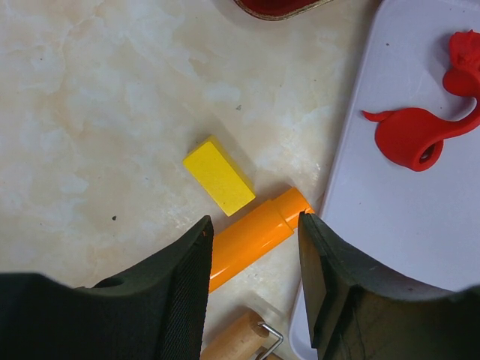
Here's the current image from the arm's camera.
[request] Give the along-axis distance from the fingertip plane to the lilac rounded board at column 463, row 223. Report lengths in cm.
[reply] 6.1 centimeters
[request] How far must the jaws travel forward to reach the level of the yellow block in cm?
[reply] 6.5 centimeters
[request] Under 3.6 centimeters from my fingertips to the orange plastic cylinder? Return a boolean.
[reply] false
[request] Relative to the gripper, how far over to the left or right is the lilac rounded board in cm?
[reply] 16.6 centimeters to the right
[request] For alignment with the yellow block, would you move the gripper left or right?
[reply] left
